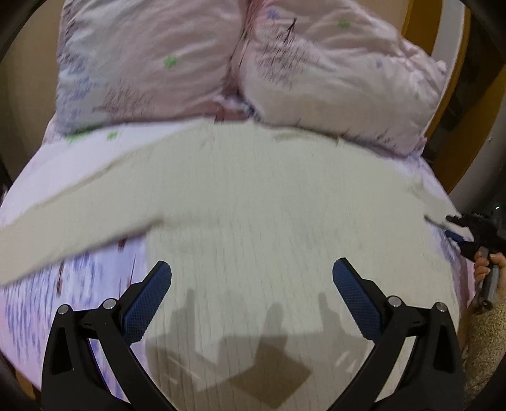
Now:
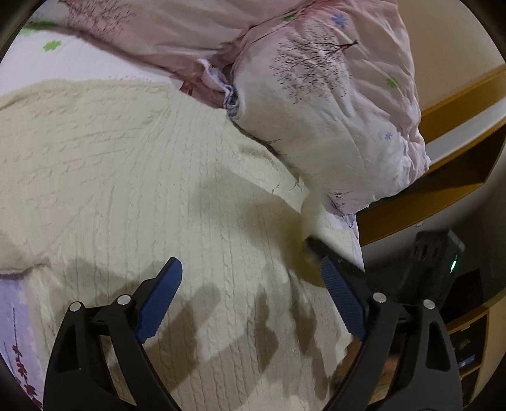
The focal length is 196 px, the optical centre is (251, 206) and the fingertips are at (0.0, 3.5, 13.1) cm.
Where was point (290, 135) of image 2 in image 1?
[305, 110]
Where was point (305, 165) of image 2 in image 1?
[334, 126]
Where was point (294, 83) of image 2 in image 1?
[279, 75]
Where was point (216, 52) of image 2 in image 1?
[222, 87]
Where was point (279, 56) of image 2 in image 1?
[258, 65]
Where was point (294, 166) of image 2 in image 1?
[328, 131]
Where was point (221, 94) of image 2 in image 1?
[242, 111]
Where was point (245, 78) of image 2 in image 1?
[250, 91]
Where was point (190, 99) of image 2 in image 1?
[224, 125]
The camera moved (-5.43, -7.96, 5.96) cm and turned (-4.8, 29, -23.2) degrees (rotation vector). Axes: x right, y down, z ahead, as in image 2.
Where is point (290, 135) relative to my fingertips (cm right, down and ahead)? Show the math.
Same point in image 1: (305, 110)
Lens distortion: too large to triangulate
Depth by eye: about 27.5 cm
Right of the camera: about 5.7 cm
Down from the camera: about -10.5 cm
From the fingertips = (right, down, depth) - fingertips = (5.7, -10.5, 27.5) - (0.0, 3.5, 13.1) = (5.7, -14.0, 14.4) cm
Between the fingers? no
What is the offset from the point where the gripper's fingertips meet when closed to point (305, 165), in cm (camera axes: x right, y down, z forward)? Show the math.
Same point in image 1: (334, 126)
Lens distortion: too large to triangulate
Depth by eye: about 33.3 cm
Right of the camera: about 9.4 cm
Down from the camera: about -7.2 cm
From the fingertips = (right, down, depth) - fingertips = (9.4, -7.2, 33.3) - (0.0, 3.5, 13.1) = (9.4, -10.7, 20.2) cm
Between the fingers? no
